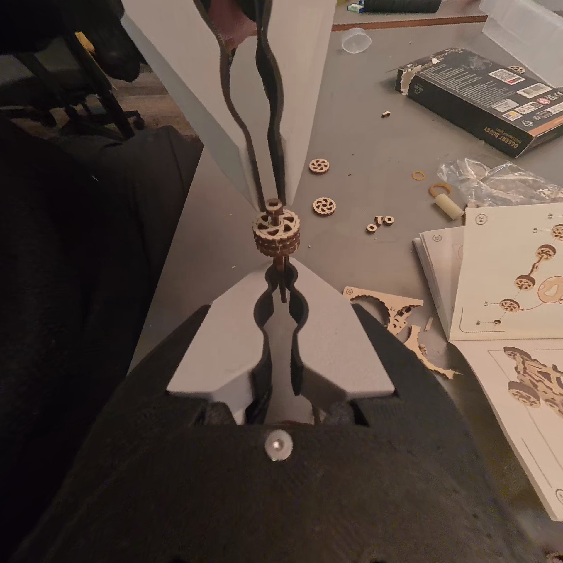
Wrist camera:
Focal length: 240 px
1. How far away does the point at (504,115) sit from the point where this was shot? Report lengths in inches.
9.4 inches
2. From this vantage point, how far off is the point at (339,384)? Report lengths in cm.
6.5 centimeters
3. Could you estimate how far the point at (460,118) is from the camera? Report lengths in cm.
26.8 centimeters
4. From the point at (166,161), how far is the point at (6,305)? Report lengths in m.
0.231 meters
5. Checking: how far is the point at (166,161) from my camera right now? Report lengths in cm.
28.2 centimeters
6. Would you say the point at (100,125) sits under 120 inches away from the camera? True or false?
true
